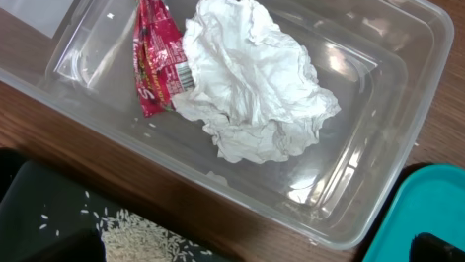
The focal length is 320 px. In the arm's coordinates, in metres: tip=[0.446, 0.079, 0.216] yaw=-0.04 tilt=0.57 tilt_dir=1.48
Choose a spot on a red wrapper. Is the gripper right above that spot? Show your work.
Red wrapper: pixel (161, 67)
Going straight down, the gripper lands at: (248, 193)
Offset right in the picture ≈ -0.082 m
Offset up in the picture ≈ 0.116 m
Picture right, in the arm's axes = (cos(yaw), sin(yaw)) = (cos(-0.04), sin(-0.04)) = (0.999, -0.040)
Picture up, in the arm's axes = (-sin(yaw), cos(yaw)) = (0.040, 0.999)
Move = offset right × picture right + offset up × picture up = -0.082 × (0.999, -0.040) + 0.116 × (0.040, 0.999) = (-0.077, 0.119) m
Goal = tip + move = (0.446, 0.079) + (-0.077, 0.119) = (0.369, 0.198) m
Length of the move = √((-0.077)² + 0.119²) = 0.142 m
Lined up (within 0.02 m)? 0.142 ≥ 0.02, so no
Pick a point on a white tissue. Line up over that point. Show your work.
White tissue: pixel (260, 102)
Going straight down, the gripper lands at: (248, 193)
Offset right in the picture ≈ 0.010 m
Offset up in the picture ≈ 0.082 m
Picture right, in the arm's axes = (cos(yaw), sin(yaw)) = (cos(-0.04), sin(-0.04)) = (0.999, -0.040)
Picture up, in the arm's axes = (-sin(yaw), cos(yaw)) = (0.040, 0.999)
Move = offset right × picture right + offset up × picture up = 0.010 × (0.999, -0.040) + 0.082 × (0.040, 0.999) = (0.013, 0.082) m
Goal = tip + move = (0.446, 0.079) + (0.013, 0.082) = (0.459, 0.161) m
Length of the move = √(0.013² + 0.082²) = 0.083 m
Lined up before moving (within 0.02 m)? 0.083 ≥ 0.02, so no
